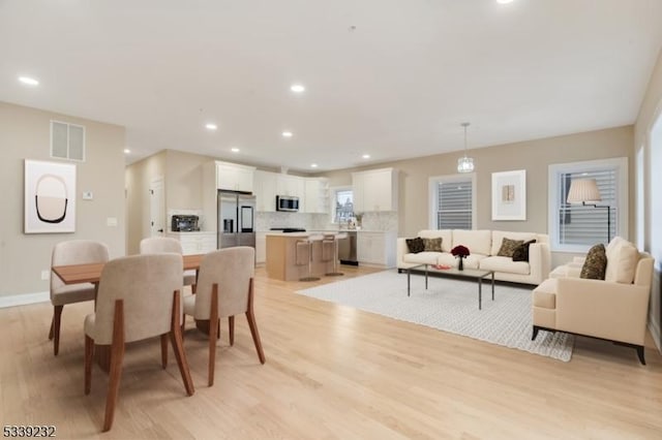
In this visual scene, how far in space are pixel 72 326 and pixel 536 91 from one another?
5739 millimetres

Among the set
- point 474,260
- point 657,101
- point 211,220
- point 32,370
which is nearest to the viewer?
point 32,370

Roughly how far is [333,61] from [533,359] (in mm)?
3119

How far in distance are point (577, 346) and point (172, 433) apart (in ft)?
10.7

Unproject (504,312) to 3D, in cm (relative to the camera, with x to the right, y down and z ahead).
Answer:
(208, 111, 373)

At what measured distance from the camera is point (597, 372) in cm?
229

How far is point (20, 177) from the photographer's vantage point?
4086mm

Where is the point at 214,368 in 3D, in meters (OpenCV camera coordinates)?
(-0.85, 1.08, 2.25)

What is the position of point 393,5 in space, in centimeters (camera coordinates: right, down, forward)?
(44, -151, 218)

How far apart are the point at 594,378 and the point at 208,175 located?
22.8 feet

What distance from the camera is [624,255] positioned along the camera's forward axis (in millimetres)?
2521

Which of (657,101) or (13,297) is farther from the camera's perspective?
(13,297)

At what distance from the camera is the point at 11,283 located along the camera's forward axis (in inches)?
159

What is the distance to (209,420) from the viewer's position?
5.69 ft

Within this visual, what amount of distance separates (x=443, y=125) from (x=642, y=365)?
3674 millimetres

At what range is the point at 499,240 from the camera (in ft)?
18.9

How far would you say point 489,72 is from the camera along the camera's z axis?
315 centimetres

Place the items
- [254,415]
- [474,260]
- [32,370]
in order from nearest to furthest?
[254,415] < [32,370] < [474,260]

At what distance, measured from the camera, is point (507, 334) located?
304cm

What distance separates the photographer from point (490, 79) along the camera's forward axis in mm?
3281

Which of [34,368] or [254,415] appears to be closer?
[254,415]

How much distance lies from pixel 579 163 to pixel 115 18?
6564 mm
